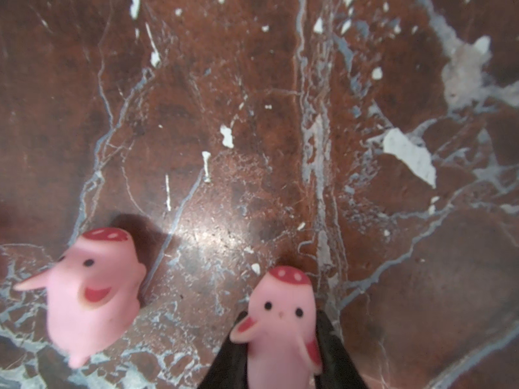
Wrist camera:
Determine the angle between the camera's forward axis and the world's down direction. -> 14°
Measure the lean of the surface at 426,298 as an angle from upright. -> 90°
